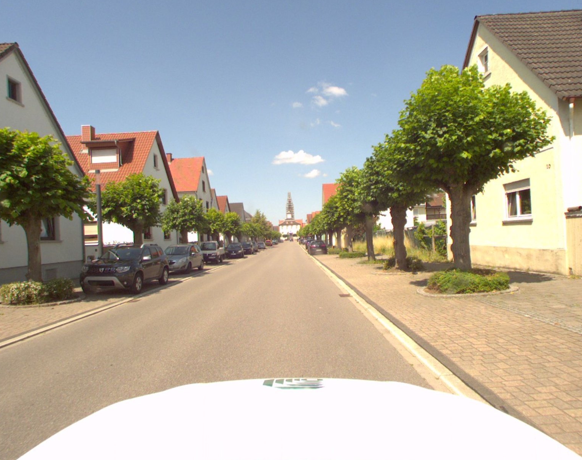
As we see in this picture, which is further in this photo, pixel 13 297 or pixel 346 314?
pixel 13 297

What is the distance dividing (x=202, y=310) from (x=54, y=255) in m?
11.7

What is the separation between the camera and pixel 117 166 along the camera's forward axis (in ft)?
86.4

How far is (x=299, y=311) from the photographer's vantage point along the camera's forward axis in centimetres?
791

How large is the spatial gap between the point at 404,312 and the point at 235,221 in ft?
123

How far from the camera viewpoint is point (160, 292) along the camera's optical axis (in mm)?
12675

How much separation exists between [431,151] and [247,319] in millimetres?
5111

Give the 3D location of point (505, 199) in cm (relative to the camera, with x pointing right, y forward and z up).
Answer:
(753, 1309, 103)

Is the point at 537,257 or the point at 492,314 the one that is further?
the point at 537,257

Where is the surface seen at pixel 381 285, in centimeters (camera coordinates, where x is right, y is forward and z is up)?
(273, 1114, -166)

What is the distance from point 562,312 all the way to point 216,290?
8944mm

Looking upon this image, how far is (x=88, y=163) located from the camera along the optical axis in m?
26.3

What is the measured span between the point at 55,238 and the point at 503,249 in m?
18.6

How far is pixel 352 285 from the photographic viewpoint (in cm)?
1183

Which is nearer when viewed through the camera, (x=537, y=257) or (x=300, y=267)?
(x=537, y=257)

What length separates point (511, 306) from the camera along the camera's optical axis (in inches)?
274

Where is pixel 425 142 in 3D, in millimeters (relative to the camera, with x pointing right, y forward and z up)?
(2881, 8021, 1857)

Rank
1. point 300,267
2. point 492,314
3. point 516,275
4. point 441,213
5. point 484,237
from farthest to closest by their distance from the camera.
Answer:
point 441,213, point 300,267, point 484,237, point 516,275, point 492,314

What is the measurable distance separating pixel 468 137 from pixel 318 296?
17.4 ft

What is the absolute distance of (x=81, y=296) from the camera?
11.3 metres

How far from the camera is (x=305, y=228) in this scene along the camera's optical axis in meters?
75.1

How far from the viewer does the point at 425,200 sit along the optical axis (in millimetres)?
15439

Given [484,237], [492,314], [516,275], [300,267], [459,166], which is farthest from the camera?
[300,267]
